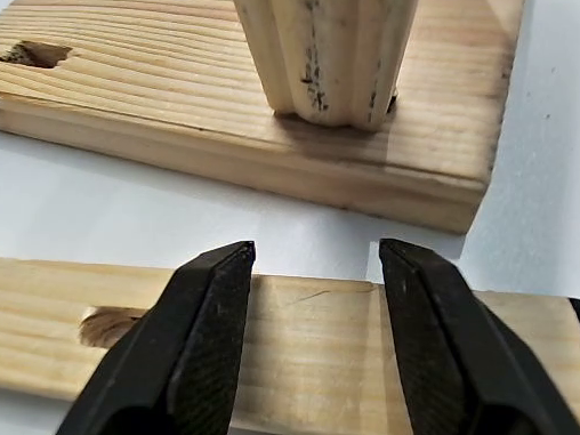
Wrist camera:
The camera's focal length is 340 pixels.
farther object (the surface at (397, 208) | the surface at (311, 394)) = the surface at (397, 208)
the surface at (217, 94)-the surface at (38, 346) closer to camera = the surface at (38, 346)
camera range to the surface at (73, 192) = 149 mm
